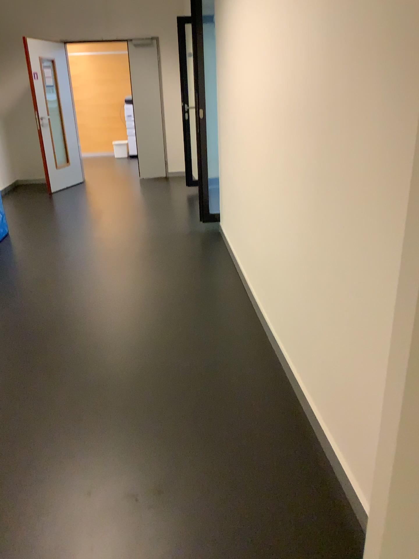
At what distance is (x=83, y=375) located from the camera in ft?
7.43

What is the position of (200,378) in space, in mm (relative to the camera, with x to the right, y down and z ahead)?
(-37, 499, 2215)

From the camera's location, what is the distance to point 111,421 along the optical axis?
194 centimetres

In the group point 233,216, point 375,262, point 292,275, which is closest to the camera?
point 375,262

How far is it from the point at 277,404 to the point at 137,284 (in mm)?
1608

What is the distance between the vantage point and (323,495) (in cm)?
154

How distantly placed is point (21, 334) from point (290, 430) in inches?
65.5

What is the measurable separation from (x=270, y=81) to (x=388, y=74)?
1.18 meters

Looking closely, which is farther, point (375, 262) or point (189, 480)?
point (189, 480)

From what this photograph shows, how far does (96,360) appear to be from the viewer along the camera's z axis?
2.39 metres

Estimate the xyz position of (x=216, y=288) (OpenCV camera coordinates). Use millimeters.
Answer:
(51, 102, 3193)

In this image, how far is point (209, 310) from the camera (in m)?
2.89

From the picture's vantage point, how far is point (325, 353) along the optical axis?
167 cm

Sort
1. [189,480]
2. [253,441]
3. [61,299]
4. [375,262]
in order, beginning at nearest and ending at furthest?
[375,262], [189,480], [253,441], [61,299]

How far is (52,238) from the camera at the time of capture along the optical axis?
4.43 metres

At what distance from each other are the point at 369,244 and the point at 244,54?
6.22 ft

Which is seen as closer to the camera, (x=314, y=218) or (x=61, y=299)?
(x=314, y=218)

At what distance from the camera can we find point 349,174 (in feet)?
4.44

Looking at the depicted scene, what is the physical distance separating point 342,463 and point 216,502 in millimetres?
440

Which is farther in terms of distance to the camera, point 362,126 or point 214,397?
point 214,397

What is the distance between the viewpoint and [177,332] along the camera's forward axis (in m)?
2.65

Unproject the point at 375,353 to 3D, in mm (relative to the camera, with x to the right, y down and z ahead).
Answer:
(452, 218, 1255)

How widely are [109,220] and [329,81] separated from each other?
3.81m
